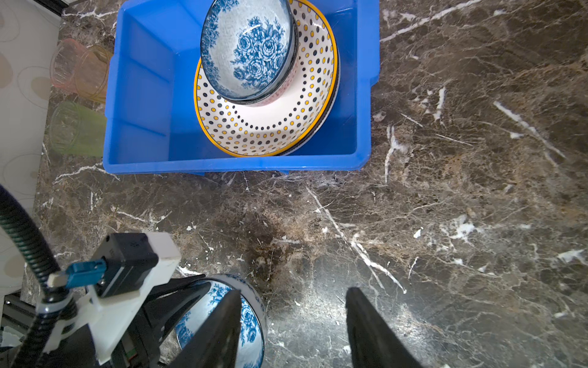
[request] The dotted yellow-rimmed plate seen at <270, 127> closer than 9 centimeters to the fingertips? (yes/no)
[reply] no
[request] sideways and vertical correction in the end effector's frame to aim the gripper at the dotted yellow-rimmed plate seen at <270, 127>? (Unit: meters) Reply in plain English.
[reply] To center the dotted yellow-rimmed plate seen at <270, 127> on the tool axis, the gripper moves 0.03 meters left and 0.02 meters up.
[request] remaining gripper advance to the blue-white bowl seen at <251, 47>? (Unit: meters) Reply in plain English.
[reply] The blue-white bowl seen at <251, 47> lies ahead of the gripper tips, along the gripper axis, by 0.24 meters.
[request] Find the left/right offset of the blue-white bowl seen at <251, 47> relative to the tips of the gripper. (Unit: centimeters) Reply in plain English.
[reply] The lateral move that lines the hand up with the blue-white bowl seen at <251, 47> is 5 centimeters left.
